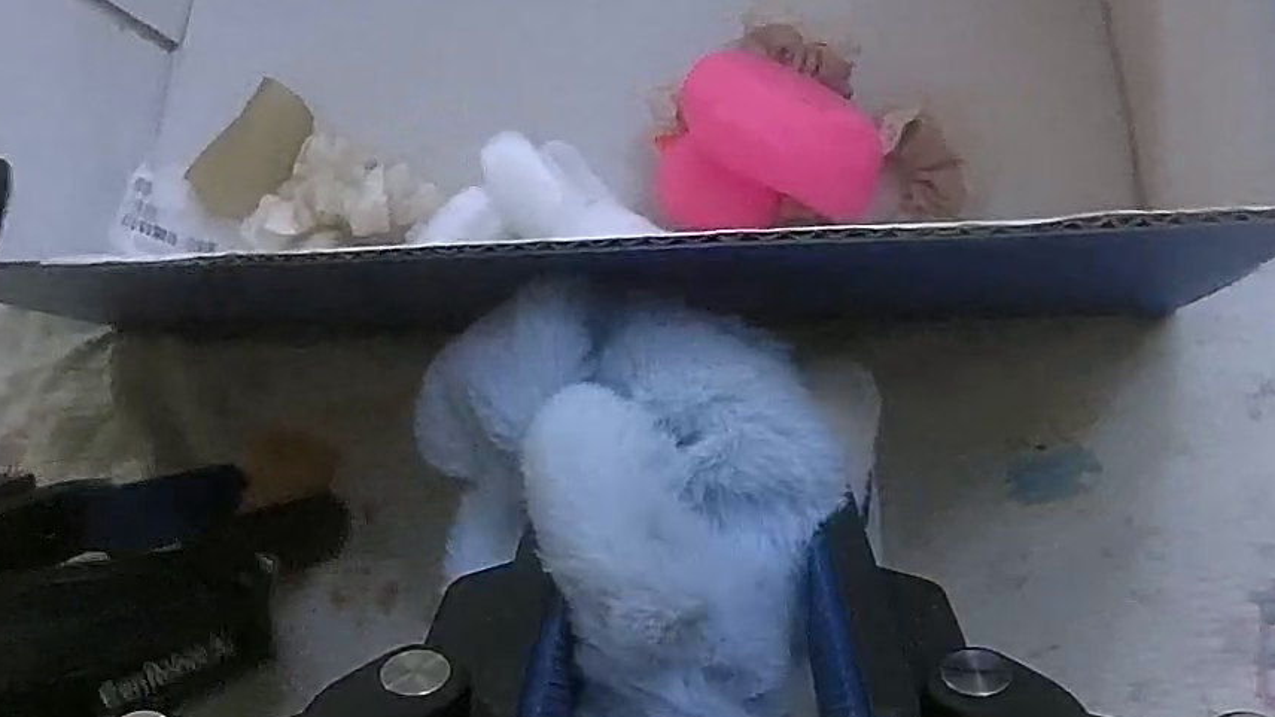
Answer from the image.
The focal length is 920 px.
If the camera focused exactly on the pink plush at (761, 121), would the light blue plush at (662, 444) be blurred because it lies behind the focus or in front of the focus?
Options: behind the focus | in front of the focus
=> in front of the focus
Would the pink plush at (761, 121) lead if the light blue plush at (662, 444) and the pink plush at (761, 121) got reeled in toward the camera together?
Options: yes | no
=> no
